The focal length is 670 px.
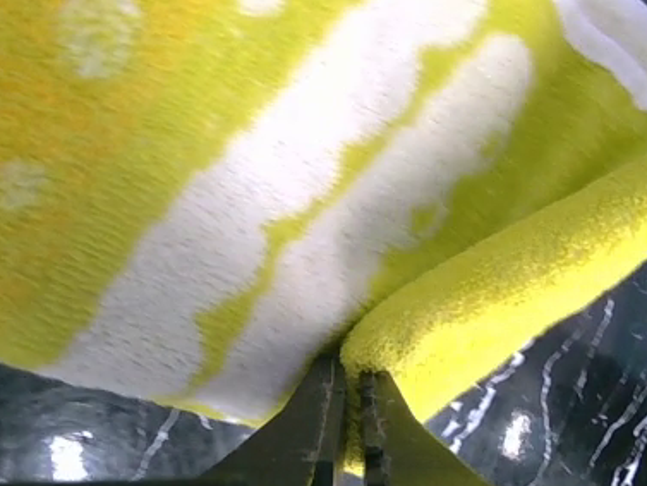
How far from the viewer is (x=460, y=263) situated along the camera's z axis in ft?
0.459

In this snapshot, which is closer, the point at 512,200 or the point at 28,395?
the point at 28,395

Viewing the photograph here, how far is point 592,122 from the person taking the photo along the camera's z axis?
15.2cm

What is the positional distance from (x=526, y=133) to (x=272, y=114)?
0.062 meters

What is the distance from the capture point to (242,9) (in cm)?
10.5

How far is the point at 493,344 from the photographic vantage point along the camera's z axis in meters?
0.147

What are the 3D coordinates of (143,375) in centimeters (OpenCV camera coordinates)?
(-3.2, 2.4, 11.9)

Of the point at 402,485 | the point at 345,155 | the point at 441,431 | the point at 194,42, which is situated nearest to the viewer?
the point at 402,485

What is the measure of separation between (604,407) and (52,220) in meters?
0.240

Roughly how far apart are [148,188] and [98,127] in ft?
0.041

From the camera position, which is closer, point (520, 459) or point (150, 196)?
point (150, 196)

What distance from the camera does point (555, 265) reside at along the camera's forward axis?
140mm

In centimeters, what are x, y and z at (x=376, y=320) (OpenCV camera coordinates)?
(1.1, 1.6, 13.6)

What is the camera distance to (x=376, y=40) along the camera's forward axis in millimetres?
121

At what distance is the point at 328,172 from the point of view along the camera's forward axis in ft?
0.418

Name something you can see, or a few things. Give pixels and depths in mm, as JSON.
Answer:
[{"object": "towel", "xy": [241, 127], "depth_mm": 114}]

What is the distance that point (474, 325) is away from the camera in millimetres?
140

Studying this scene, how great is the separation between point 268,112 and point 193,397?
0.055 meters
